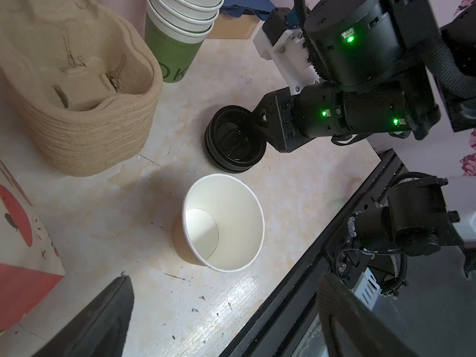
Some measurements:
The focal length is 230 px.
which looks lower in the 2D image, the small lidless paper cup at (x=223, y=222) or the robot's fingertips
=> the robot's fingertips
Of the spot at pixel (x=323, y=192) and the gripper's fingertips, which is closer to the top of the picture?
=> the spot at pixel (x=323, y=192)
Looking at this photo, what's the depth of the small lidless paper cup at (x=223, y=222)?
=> 29.6 cm
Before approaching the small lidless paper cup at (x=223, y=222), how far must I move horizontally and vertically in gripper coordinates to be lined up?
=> right by 0.1 cm; down by 11.3 cm
